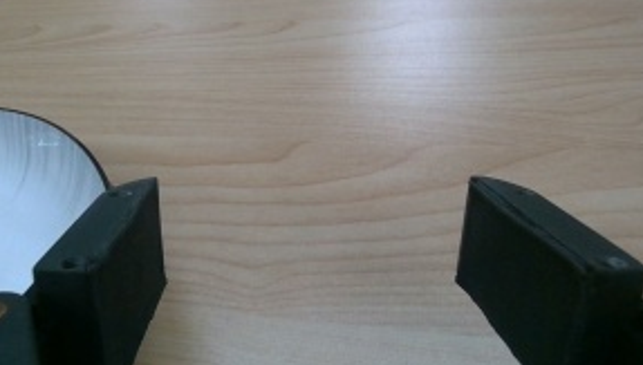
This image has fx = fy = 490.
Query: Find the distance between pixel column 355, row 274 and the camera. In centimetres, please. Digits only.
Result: 18.3
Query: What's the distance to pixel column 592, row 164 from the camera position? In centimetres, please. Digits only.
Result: 21.1
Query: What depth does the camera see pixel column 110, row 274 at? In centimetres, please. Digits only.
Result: 7.2
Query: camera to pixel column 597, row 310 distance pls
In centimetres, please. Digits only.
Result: 7.2
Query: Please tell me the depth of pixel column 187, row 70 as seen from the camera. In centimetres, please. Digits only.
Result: 26.2
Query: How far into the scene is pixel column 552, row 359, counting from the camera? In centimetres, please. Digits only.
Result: 7.8
